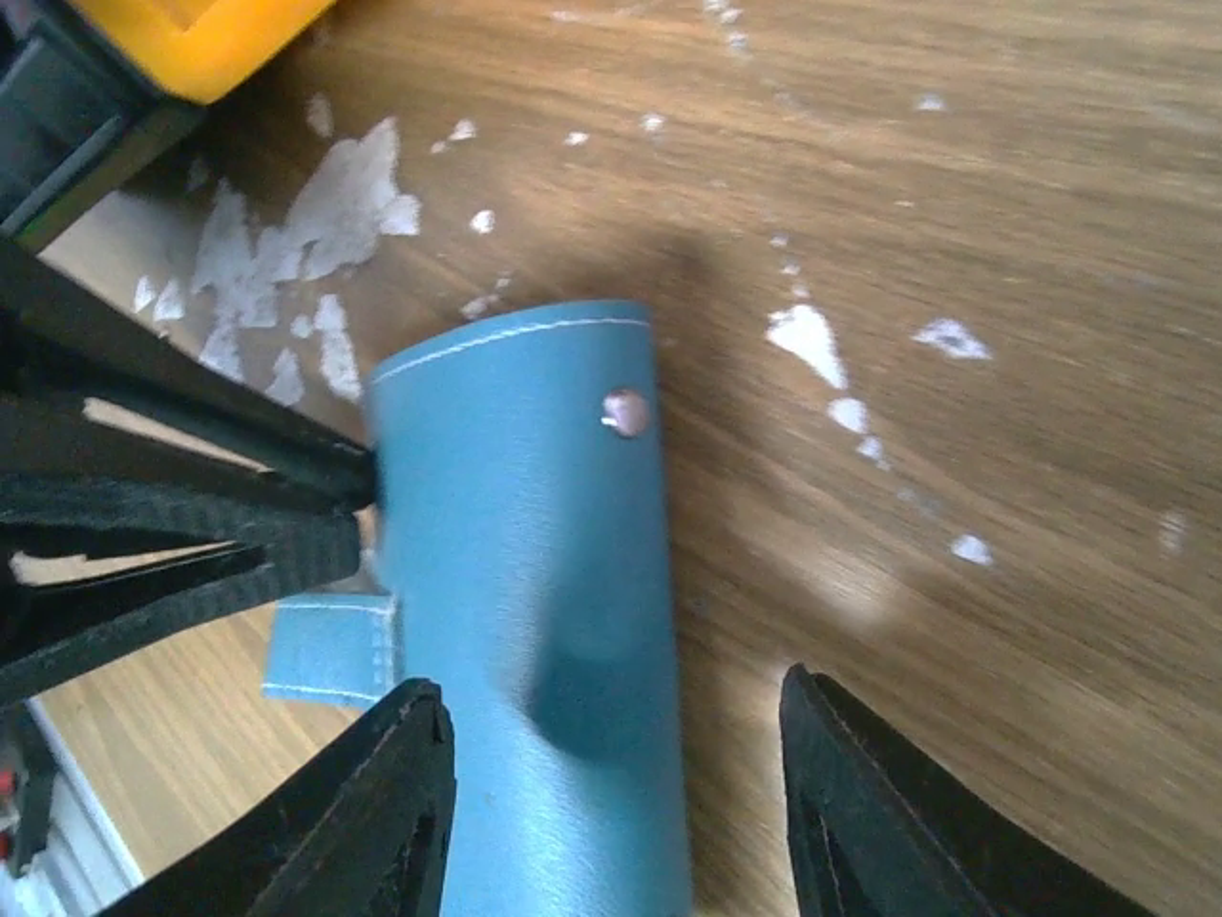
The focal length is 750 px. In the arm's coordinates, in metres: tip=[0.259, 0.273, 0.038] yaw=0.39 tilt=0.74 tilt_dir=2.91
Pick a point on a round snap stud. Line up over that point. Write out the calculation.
Round snap stud: pixel (623, 411)
Spot straight below the gripper: (651, 699)
Error right in the picture ≈ -0.004 m
Error up in the picture ≈ 0.040 m
Picture right, in the arm's axes = (cos(yaw), sin(yaw)) = (cos(0.39), sin(0.39)) = (0.925, 0.380)
Picture up, in the arm's axes = (-sin(yaw), cos(yaw)) = (-0.380, 0.925)
Move = error right × picture right + error up × picture up = -0.004 × (0.925, 0.380) + 0.040 × (-0.380, 0.925) = (-0.019, 0.035) m
New position = tip + move = (0.259, 0.273) + (-0.019, 0.035) = (0.240, 0.308) m
Length of the move = √((-0.019)² + 0.035²) = 0.040 m
Lined up already (within 0.02 m)? 0.040 ≥ 0.02, so no
